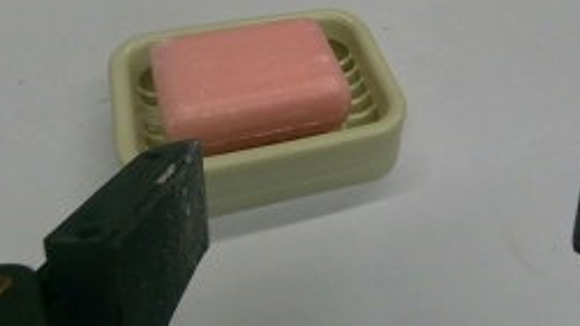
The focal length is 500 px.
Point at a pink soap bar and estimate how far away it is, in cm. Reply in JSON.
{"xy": [250, 89], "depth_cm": 20.0}
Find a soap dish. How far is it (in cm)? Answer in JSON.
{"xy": [292, 169], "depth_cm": 20.7}
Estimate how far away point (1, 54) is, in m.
0.258
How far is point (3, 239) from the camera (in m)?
0.199
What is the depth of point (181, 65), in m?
0.203
